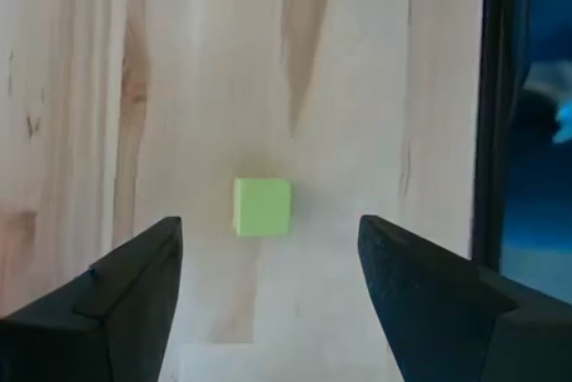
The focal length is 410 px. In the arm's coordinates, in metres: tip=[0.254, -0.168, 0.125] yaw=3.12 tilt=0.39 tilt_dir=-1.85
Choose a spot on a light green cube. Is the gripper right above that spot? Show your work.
Light green cube: pixel (263, 194)
Where the gripper would land: (233, 205)
Offset right in the picture: about 0.018 m
Offset up in the picture: about 0.006 m
Picture right, in the arm's axes = (cos(yaw), sin(yaw)) = (cos(3.12), sin(3.12)) = (-1.000, 0.022)
Picture up, in the arm's axes = (-sin(yaw), cos(yaw)) = (-0.022, -1.000)
Move = offset right * picture right + offset up * picture up = 0.018 * (-1.000, 0.022) + 0.006 * (-0.022, -1.000) = (-0.018, -0.006) m
Target = tip + move = (0.254, -0.168) + (-0.018, -0.006) = (0.236, -0.174) m
Length of the move = sqrt((-0.018)^2 + (-0.006)^2) = 0.019 m
Lined up (within 0.02 m)? 0.019 < 0.02, so yes
